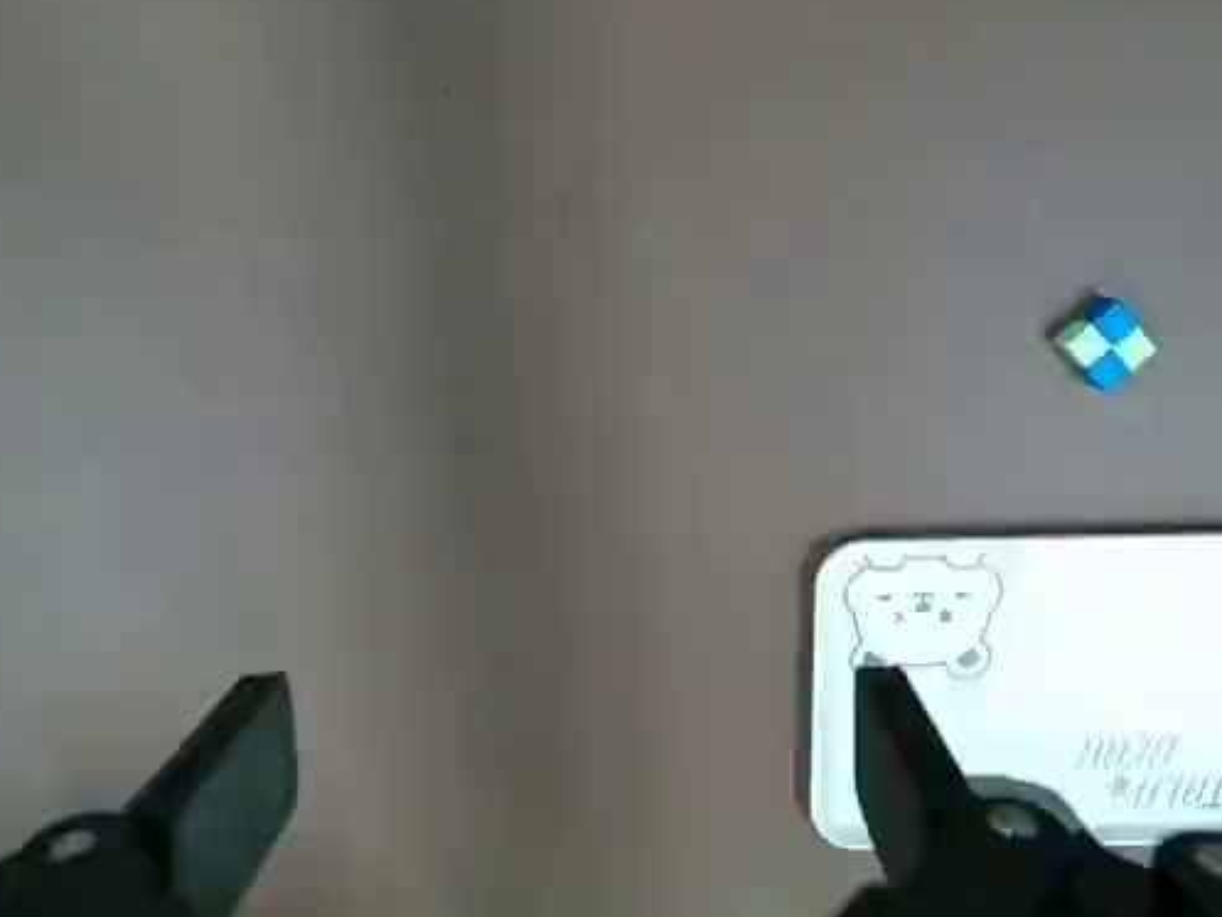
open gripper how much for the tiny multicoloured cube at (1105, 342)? Somewhere near 4.7 centimeters.
